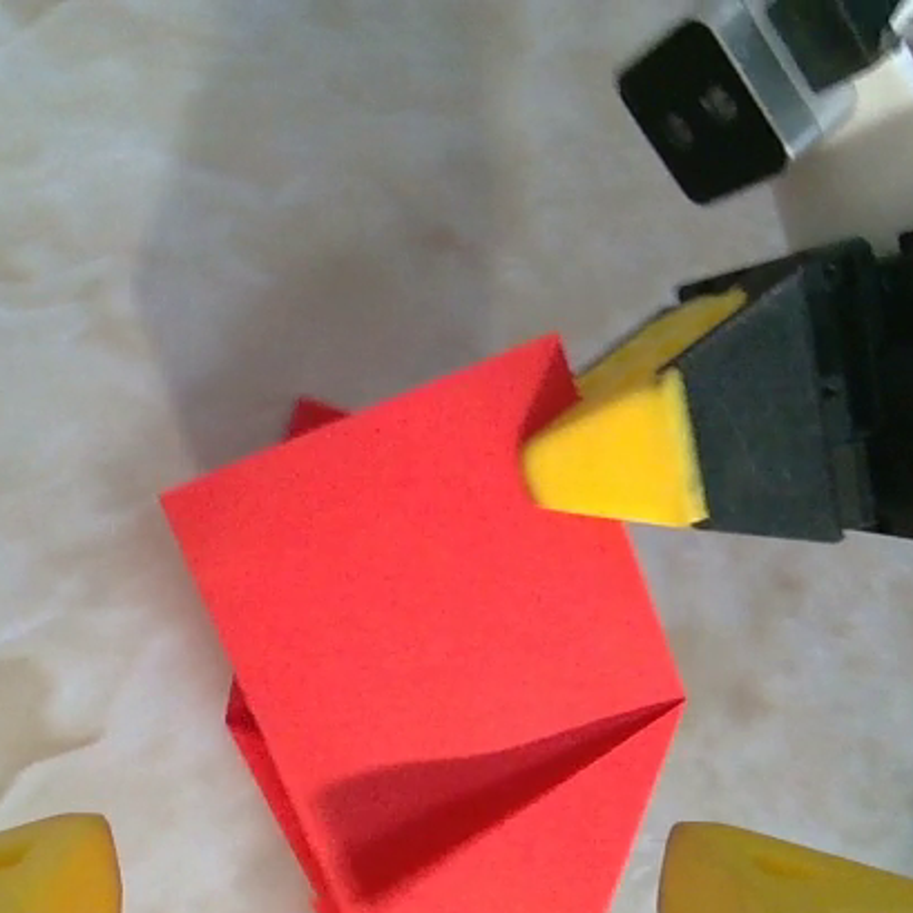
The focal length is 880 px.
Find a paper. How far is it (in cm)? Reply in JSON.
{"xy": [420, 650], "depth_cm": 19.6}
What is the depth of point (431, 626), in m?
0.196
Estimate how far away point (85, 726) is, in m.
0.195
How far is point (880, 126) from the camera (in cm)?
19.0
